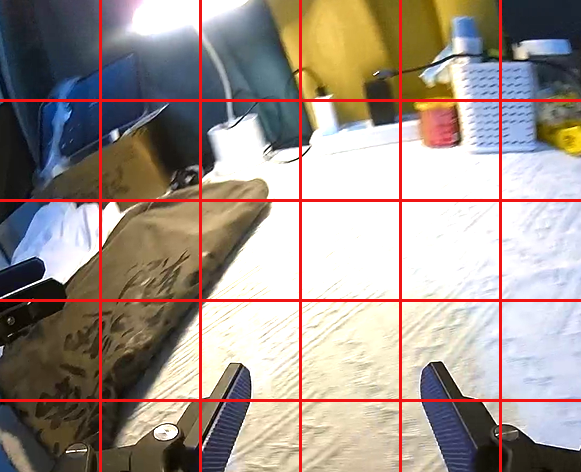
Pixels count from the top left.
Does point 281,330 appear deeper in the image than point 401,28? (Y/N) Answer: N
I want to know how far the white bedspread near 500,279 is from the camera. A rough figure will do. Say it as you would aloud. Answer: eighteen centimetres
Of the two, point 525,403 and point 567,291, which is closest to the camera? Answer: point 525,403
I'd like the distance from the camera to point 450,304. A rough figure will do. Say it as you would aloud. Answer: eighteen centimetres
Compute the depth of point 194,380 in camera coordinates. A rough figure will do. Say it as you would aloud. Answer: nineteen centimetres
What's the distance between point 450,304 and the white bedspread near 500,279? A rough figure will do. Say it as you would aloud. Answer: four centimetres
